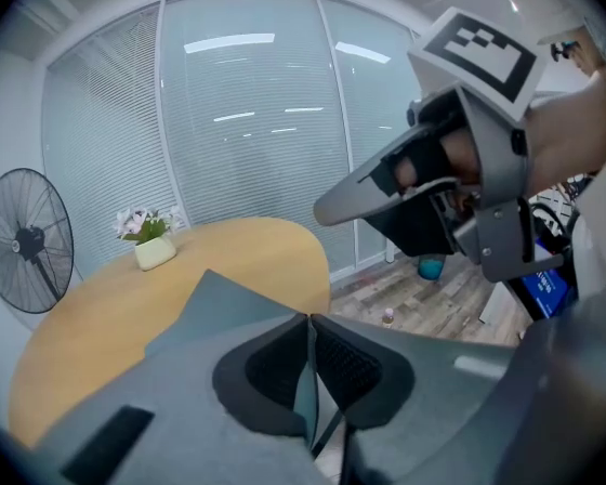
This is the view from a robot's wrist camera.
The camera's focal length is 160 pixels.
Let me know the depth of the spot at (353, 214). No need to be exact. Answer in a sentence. Measured from the camera, the spot at (353, 214) is 113 mm away.
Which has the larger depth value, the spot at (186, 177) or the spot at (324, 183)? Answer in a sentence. Out of the spot at (186, 177) and the spot at (324, 183), the one further from the camera is the spot at (324, 183).
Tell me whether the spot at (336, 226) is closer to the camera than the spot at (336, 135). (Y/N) N
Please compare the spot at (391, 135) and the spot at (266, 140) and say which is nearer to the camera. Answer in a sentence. Between the spot at (391, 135) and the spot at (266, 140), the lens is nearest to the spot at (266, 140).
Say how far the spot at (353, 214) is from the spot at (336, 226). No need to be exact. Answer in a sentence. A straight line from the spot at (353, 214) to the spot at (336, 226) would be 1097 mm long.
